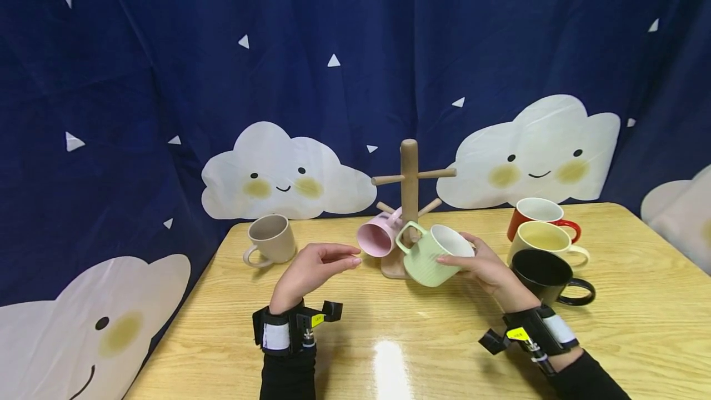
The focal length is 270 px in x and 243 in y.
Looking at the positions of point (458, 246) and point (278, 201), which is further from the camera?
point (278, 201)

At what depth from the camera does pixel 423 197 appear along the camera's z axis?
661 mm

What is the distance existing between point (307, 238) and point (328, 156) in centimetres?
23.5

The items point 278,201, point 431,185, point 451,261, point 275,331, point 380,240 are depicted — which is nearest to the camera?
point 275,331

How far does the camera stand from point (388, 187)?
0.66 metres

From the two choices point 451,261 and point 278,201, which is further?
point 278,201

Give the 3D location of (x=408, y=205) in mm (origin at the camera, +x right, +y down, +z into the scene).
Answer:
(95, 11, 456)

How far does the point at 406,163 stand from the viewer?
401mm

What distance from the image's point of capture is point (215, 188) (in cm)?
65.7

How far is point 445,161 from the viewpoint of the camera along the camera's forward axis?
23.37 inches

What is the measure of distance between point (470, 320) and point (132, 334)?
1.831ft

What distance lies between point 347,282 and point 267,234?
21.1 cm

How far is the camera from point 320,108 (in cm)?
54.5

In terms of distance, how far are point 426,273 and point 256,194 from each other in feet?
1.57

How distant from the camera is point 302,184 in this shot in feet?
2.14

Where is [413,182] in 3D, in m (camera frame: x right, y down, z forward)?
(0.096, -0.030, 0.421)

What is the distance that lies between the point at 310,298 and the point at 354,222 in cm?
26.0

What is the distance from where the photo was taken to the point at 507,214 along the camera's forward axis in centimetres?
66.5

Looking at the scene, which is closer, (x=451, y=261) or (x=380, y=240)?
(x=451, y=261)

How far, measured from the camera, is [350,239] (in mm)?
640

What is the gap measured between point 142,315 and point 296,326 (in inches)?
11.71

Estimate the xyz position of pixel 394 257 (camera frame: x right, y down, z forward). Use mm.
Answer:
(88, 135, 557)

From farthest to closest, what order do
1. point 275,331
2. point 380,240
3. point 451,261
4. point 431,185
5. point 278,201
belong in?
point 278,201
point 431,185
point 380,240
point 451,261
point 275,331
